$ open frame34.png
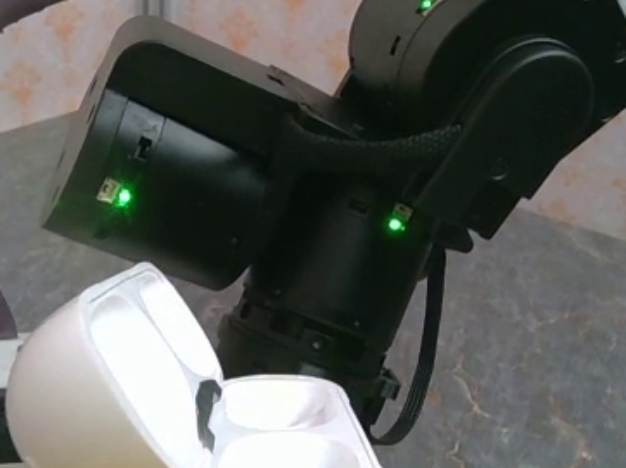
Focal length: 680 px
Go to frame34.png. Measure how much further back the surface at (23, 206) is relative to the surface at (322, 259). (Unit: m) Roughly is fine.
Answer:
0.36
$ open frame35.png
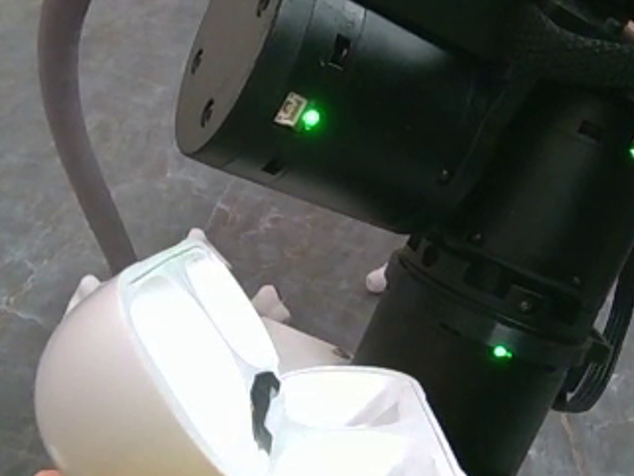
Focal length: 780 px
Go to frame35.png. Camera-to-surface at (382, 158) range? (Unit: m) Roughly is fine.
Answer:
0.17
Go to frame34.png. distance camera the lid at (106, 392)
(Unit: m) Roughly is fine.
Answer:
0.05
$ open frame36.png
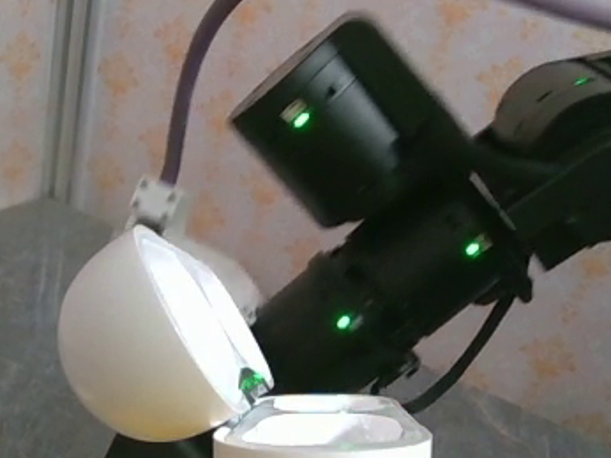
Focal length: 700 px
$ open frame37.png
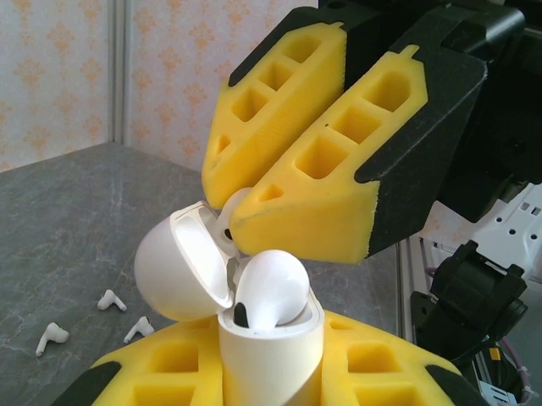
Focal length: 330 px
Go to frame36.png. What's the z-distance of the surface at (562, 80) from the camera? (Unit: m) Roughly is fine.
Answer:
0.27
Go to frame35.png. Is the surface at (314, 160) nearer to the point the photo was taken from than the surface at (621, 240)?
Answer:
Yep
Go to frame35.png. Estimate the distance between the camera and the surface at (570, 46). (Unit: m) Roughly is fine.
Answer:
0.16
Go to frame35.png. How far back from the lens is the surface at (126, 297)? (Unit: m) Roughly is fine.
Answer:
0.06
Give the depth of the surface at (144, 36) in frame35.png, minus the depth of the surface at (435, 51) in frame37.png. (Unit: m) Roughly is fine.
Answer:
0.57
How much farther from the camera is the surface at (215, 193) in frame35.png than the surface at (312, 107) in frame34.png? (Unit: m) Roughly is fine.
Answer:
0.27
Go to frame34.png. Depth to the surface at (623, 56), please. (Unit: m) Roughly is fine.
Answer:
0.19
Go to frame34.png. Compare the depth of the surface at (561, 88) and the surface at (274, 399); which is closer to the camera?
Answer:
surface at (274, 399)
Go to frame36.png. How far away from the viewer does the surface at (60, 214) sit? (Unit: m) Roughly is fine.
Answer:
0.81
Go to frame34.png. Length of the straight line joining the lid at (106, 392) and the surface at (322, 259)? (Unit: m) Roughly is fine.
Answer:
0.16
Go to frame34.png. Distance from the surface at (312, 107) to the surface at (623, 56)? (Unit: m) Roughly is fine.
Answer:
0.09
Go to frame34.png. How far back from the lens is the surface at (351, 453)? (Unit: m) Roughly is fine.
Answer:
0.07
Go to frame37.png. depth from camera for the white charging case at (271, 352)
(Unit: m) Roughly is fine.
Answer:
0.06
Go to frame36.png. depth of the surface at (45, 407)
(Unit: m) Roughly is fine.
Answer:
0.52
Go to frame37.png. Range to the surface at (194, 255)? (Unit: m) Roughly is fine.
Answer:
0.06
